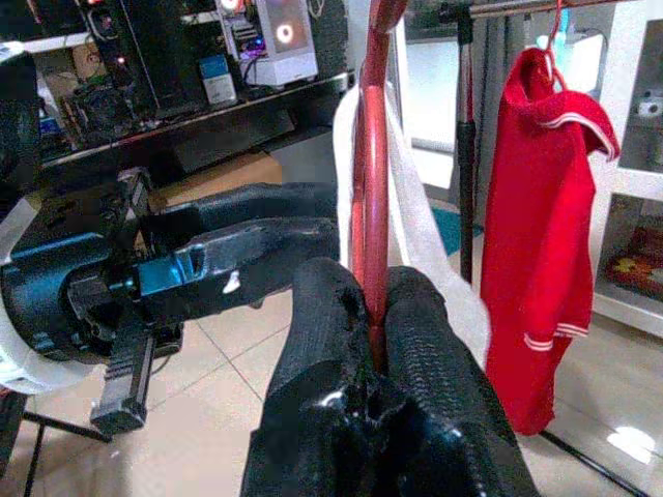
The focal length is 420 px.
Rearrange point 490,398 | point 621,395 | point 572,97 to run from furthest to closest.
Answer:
point 621,395 > point 572,97 > point 490,398

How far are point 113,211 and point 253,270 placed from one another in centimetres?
5.2

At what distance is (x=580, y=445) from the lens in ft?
2.842

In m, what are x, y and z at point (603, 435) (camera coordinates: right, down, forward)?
(0.578, 0.410, 0.875)

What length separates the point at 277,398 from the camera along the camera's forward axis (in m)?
0.063

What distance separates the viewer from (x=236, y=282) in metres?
0.134

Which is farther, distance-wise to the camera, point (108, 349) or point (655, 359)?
point (655, 359)

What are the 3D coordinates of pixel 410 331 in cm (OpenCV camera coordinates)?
(1.4, 1.5, 7.0)

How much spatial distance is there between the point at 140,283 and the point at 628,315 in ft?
3.828

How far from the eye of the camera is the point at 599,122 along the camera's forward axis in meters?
0.455

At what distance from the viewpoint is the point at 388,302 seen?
81 mm

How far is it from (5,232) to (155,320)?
53mm

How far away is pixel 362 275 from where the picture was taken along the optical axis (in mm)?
106

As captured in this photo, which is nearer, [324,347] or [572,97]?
[324,347]

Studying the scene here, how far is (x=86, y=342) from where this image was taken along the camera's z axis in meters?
0.136

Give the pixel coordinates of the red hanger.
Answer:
[372, 198]

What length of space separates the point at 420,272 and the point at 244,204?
3.58 inches

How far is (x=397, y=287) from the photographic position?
3.32 inches
